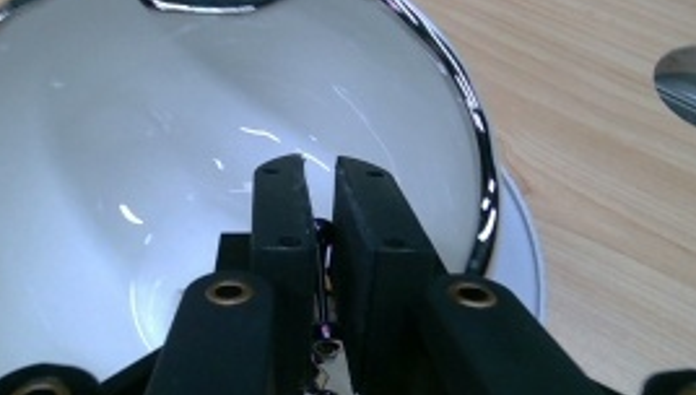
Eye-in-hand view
- I'm trying to figure out if point (x=318, y=126) or point (x=261, y=263) is closer to the camera. Which?
= point (x=261, y=263)
- Please determine how far apart point (x=185, y=191) and point (x=53, y=383) are. Answer in centimeters. Round it. Number only.
= 12
- How far off is point (x=131, y=66) from whoever took this picture in centimeters? Round it. Number only.
= 15
- Camera-to-point (x=185, y=191) range in centimeters? Round it. Number only.
= 17
- Report the depth value at point (x=621, y=307). Answer in centimeters. Round it. Number only.
= 21
- Which is more close to camera, point (x=53, y=383) or point (x=133, y=133)?
= point (x=53, y=383)
- How far is it from point (x=131, y=66) over to point (x=261, y=263) in centimeters? Round it. Number only.
= 10
